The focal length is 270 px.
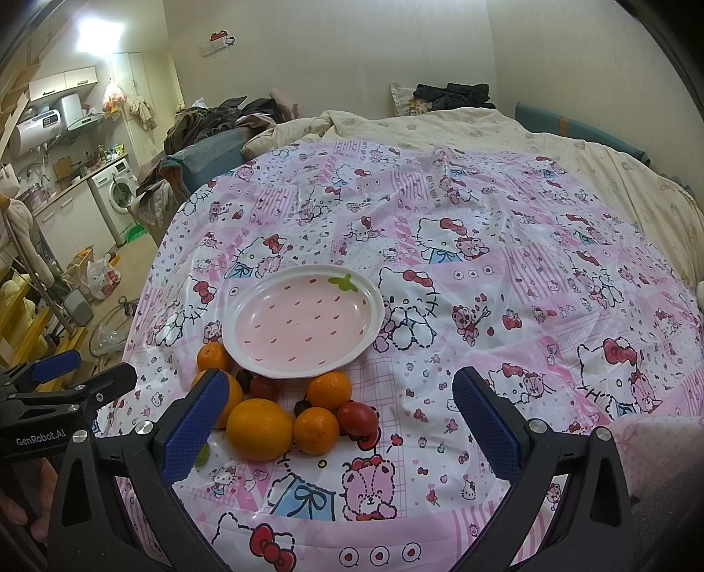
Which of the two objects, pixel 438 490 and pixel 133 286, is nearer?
pixel 438 490

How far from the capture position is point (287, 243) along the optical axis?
0.464m

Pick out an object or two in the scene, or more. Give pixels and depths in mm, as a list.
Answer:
- cloth (505, 308): 302 mm
- cream quilt (484, 128): 924 mm
- empty pink strawberry-patterned plate (304, 318): 352 mm

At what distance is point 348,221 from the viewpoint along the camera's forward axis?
1.565 ft

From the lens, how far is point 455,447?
0.609 feet

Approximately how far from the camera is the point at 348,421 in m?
0.220

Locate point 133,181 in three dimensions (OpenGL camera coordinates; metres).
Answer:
(-2.196, 1.178, -2.056)

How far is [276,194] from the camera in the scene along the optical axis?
24.01 inches

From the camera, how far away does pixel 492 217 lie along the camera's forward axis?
43.0 cm

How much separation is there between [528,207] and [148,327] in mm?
750

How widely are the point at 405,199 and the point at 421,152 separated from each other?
400 millimetres

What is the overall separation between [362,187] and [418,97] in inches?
45.93

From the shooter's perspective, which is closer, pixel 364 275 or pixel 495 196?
pixel 364 275

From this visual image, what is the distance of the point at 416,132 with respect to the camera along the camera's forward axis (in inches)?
39.92

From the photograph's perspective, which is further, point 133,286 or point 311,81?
point 133,286

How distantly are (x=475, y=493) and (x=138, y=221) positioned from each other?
117.0cm

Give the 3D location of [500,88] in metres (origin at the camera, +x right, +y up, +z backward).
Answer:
(0.934, 1.206, -1.045)

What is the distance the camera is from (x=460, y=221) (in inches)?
17.49
